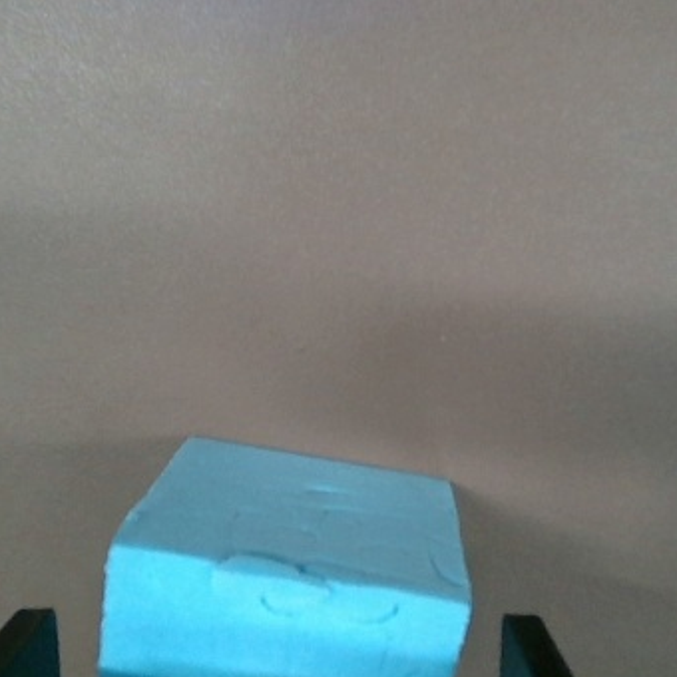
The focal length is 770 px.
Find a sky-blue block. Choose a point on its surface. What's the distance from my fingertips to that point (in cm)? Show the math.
Where the fingertips would meet: at (286, 632), depth ~ 16.4 cm
Sky-blue block: at (285, 606), depth ~ 12.3 cm
Forward = object depth - fingertip depth = 12.3 - 16.4 = -4.1 cm
Right of the fingertips ~ 0.3 cm
Down from the fingertips ~ -1.9 cm
Total distance = sqrt(forward**2 + right**2 + down**2) = sqrt((-4.1)**2 + 0.3**2 + (-1.9)**2) = 4.5 cm
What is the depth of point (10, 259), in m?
0.178
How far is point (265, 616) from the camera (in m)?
0.123
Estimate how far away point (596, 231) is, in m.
0.165
